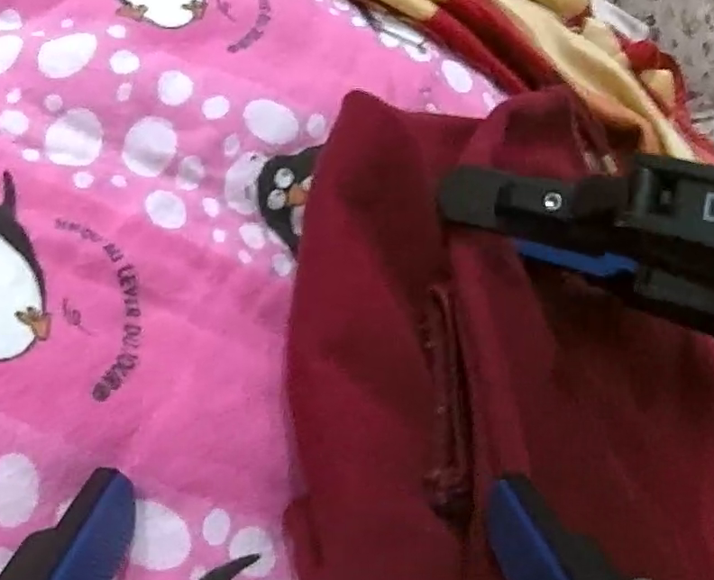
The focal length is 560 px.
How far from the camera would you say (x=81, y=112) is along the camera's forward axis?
0.490ft

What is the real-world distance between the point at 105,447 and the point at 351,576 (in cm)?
6.3

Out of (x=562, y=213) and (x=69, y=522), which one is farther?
(x=562, y=213)

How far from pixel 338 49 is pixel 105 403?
0.541 feet

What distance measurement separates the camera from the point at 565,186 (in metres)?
0.142

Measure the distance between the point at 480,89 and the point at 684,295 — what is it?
5.96 inches

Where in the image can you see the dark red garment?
(512, 401)

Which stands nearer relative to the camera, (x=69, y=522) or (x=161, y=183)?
(x=69, y=522)

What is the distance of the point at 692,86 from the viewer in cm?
86.8

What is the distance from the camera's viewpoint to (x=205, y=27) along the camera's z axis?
0.595ft

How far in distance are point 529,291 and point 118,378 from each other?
120 millimetres

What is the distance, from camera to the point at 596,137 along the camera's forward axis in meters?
0.302

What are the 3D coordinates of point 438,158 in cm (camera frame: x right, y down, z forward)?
(2.8, -4.4, 18.1)

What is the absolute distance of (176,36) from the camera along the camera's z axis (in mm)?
174

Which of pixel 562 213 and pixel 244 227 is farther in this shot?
pixel 244 227

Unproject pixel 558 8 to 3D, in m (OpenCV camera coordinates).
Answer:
(0.186, -0.256, 0.432)

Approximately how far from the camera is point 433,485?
0.435 ft

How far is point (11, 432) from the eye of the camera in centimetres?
9.6
